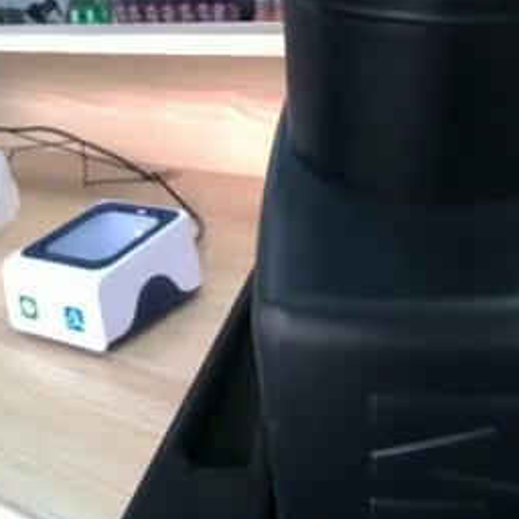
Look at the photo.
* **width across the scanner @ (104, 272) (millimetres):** 150
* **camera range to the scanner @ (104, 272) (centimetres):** 45.0
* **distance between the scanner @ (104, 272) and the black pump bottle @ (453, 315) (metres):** 0.434
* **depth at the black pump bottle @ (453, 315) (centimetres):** 5.6
